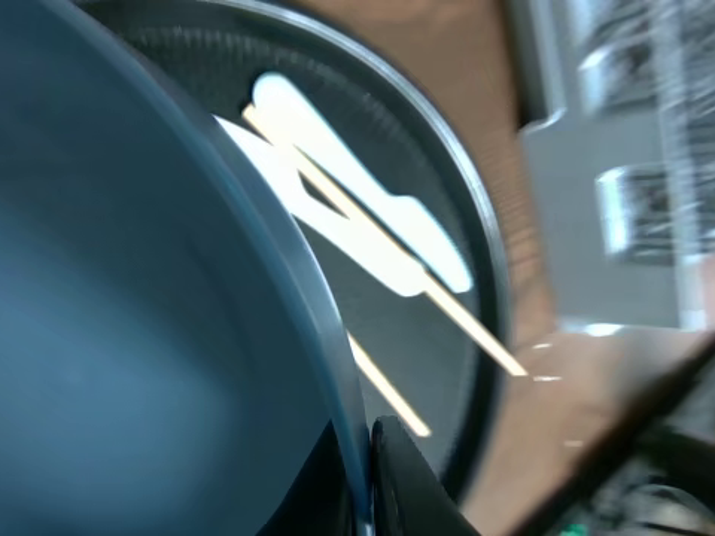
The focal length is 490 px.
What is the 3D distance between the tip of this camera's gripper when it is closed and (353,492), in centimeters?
2.6

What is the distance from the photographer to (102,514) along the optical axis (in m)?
0.147

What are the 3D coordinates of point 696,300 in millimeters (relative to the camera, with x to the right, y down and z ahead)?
(207, 20, 290)

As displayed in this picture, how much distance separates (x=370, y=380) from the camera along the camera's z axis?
0.931ft

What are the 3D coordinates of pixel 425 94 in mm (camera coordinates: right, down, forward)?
(39, -100, 278)

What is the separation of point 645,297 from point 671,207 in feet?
0.209

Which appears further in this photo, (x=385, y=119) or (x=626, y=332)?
(x=626, y=332)

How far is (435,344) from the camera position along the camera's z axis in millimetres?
307

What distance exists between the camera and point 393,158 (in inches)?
10.88

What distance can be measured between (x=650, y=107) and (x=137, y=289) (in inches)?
10.56

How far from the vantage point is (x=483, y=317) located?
1.043 ft

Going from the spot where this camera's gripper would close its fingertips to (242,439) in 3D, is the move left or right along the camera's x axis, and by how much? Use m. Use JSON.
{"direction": "left", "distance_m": 0.032}

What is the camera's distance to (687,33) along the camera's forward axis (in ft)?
1.347

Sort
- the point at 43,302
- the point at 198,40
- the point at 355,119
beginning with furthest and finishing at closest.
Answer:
the point at 355,119
the point at 198,40
the point at 43,302

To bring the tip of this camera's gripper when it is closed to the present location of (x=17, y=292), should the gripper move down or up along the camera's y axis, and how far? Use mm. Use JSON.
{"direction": "up", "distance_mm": 27}

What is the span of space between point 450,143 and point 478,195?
39 mm

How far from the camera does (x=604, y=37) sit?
0.266 meters

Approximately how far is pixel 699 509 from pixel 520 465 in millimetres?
172

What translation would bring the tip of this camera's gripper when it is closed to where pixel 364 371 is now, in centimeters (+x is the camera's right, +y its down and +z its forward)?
(0.3, 2.6, 18.6)

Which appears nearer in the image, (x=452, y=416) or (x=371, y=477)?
(x=371, y=477)

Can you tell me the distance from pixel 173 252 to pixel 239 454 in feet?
0.191

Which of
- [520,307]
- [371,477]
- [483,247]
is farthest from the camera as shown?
[520,307]

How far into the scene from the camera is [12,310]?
0.141 metres

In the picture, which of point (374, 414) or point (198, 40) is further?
point (374, 414)

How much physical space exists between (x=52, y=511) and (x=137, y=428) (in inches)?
1.70

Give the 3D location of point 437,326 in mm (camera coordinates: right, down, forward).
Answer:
(50, 37, 306)

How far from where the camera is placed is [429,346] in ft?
1.003
